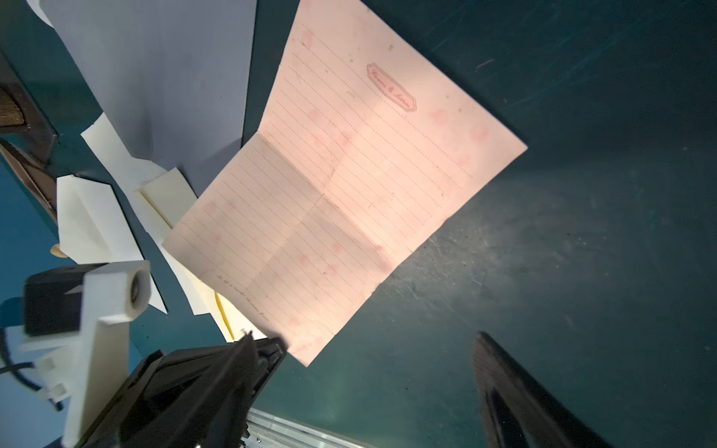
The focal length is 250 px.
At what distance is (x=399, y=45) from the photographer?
12.9 centimetres

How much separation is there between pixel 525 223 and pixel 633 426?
0.138 m

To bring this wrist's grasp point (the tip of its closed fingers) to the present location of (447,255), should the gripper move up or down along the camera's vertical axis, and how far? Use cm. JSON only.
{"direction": "up", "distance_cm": 2.3}

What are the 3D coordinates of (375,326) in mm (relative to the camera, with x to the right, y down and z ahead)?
(14, 93, 215)

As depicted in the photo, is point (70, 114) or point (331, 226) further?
point (70, 114)

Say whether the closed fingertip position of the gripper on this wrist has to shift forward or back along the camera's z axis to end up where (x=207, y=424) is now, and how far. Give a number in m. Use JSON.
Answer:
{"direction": "back", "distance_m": 0.029}

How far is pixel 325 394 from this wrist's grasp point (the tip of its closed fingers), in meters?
0.260

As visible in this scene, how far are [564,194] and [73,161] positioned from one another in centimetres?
56.8

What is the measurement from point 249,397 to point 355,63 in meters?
0.150

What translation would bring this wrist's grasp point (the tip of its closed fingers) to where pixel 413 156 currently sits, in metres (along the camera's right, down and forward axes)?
(0.031, -0.079, 0.051)

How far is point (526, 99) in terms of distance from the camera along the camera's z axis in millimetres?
115

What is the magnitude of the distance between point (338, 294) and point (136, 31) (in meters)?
0.254

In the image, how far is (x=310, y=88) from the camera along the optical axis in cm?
15.8

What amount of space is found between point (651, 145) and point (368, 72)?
0.425 feet

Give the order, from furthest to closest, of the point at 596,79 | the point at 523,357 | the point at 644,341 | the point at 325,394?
the point at 325,394, the point at 523,357, the point at 644,341, the point at 596,79

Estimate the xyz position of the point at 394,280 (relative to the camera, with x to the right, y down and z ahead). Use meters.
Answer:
(0.027, 0.050, 0.188)

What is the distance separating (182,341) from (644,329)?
59.9cm

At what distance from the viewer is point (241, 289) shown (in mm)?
197

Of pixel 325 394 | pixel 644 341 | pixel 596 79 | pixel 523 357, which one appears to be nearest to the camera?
pixel 596 79

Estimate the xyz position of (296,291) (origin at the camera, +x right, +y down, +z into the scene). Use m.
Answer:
(-0.050, 0.061, 0.201)

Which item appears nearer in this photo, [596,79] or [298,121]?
[596,79]

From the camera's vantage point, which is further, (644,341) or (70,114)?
(70,114)

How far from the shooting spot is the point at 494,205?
0.139m

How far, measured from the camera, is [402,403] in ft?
0.791

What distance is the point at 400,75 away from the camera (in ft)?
0.439

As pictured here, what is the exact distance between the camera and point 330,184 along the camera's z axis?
178mm

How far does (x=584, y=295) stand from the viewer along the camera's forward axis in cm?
13.6
